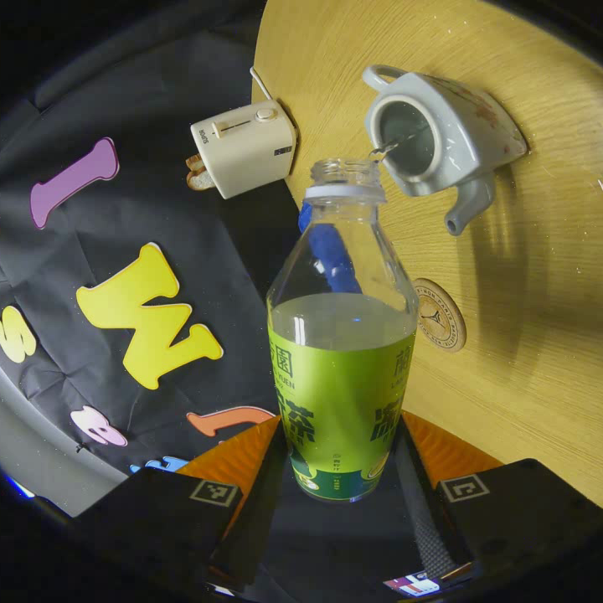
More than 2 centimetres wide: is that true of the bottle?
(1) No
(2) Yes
(2) Yes
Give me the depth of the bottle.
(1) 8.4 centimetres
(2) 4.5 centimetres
(1) 8.4 centimetres
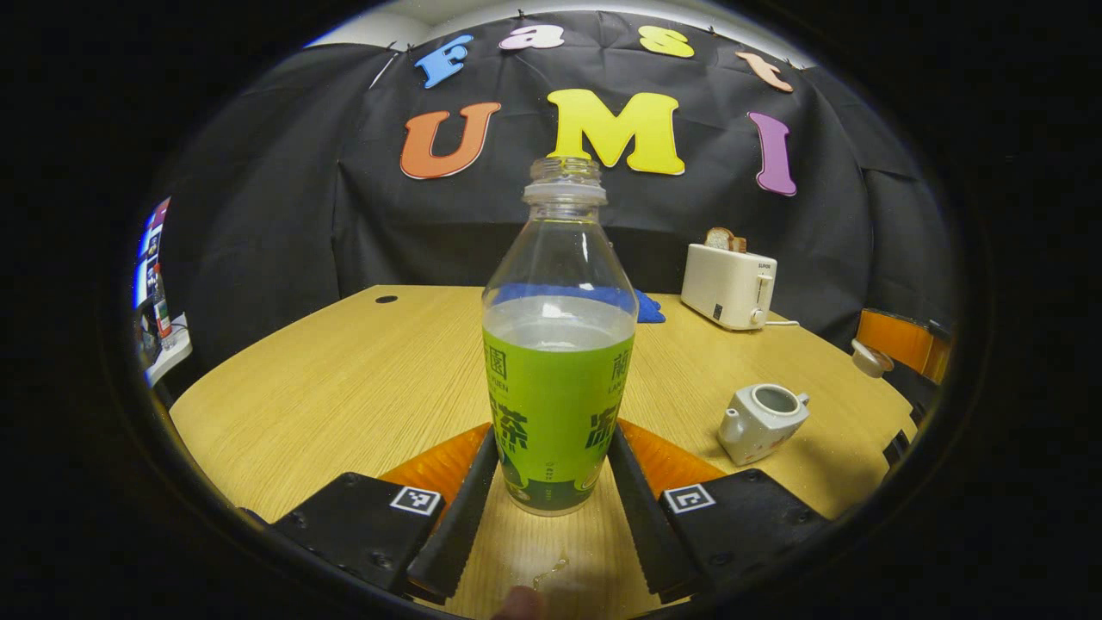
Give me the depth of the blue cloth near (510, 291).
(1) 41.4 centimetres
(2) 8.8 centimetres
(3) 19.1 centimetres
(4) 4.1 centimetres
(2) 8.8 centimetres
